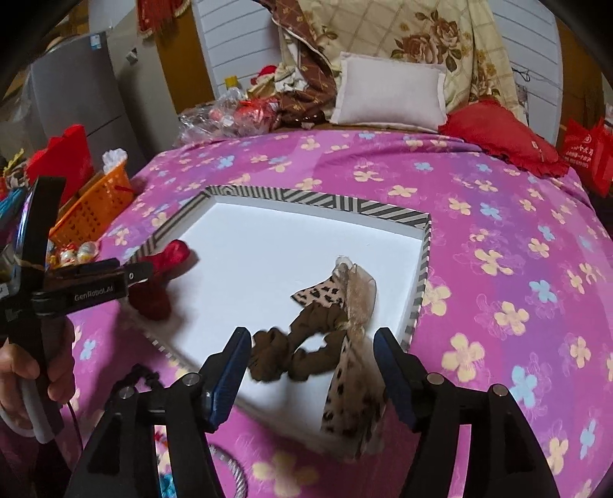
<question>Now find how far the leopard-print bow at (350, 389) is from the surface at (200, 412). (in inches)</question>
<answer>Somewhere around 3.4 inches.</answer>
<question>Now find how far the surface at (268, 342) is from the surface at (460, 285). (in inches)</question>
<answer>Somewhere around 7.2 inches.</answer>
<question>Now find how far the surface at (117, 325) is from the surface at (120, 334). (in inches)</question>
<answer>Somewhere around 0.8 inches.</answer>
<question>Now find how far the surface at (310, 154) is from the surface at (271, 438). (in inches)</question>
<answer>Somewhere around 17.8 inches.</answer>
